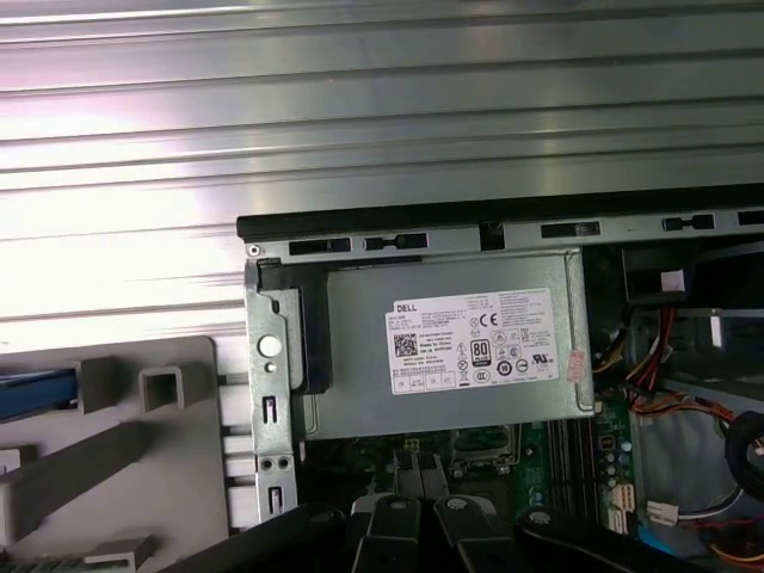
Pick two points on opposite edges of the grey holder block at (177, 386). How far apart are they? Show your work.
Real span ~ 4.9 cm
Edges: (139, 391), (207, 383)
Apparent span = sqrt((207 - 139)**2 + (391 - 383)**2) = 68 px
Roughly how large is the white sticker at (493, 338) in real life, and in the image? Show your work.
Real span ~ 7.7 cm
Edges: (388, 349), (554, 333)
Apparent span = sqrt((554 - 388)**2 + (349 - 333)**2) = 167 px
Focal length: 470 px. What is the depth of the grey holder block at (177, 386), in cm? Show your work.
Depth = focal length * real span / apparent span = 470 * 4.9 / 68 = 33.9 cm
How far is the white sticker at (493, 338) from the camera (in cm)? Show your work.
Depth = focal length * real span / apparent span = 470 * 7.7 / 167 = 21.7 cm
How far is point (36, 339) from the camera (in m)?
0.367
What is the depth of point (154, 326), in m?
0.370
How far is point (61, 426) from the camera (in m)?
0.357
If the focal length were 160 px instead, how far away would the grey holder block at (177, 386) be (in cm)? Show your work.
Depth = focal length * real span / apparent span = 160 * 4.9 / 68 = 11.5 cm
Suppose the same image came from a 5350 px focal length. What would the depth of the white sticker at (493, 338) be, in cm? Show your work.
Depth = focal length * real span / apparent span = 5350 * 7.7 / 167 = 246.7 cm
